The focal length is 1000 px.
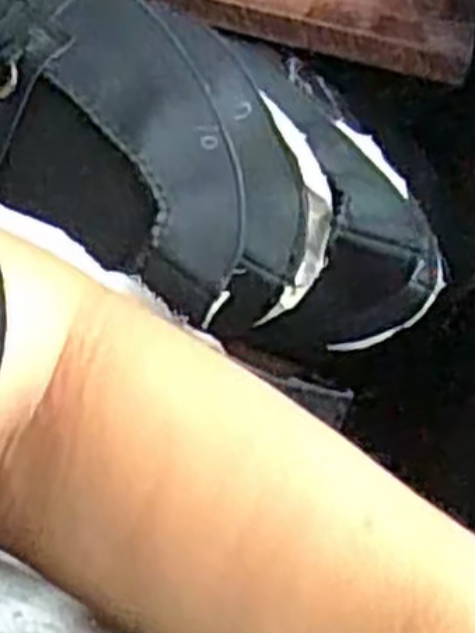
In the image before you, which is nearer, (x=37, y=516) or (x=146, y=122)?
(x=37, y=516)

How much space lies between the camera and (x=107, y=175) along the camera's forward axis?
0.468 metres

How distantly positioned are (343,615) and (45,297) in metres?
0.109

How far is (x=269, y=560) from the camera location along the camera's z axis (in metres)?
0.251

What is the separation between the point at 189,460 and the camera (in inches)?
10.03

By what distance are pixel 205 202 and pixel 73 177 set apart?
6.4 centimetres

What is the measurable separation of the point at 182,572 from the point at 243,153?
0.272m

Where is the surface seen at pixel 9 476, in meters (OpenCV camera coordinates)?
(-0.061, 0.042, 0.266)

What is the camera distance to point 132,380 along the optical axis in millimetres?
264

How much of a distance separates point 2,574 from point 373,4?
41.0 centimetres

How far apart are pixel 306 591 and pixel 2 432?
8.7 centimetres

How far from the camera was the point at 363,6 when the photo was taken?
632 mm

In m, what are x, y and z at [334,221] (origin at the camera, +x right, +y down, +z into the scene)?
(0.047, -0.046, 0.486)

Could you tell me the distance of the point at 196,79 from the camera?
0.490 m

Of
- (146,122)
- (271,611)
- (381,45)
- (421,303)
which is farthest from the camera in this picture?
(381,45)

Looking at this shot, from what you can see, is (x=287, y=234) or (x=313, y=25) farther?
(x=313, y=25)

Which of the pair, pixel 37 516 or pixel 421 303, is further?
pixel 421 303

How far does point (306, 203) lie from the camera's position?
0.489m

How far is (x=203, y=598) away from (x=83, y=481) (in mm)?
42

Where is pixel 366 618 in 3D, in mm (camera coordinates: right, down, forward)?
(31, 72, 247)

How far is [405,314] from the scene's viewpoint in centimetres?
53.2

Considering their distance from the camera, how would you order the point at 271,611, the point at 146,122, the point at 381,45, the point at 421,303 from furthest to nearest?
the point at 381,45, the point at 421,303, the point at 146,122, the point at 271,611

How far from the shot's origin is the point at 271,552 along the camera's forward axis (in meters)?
0.251
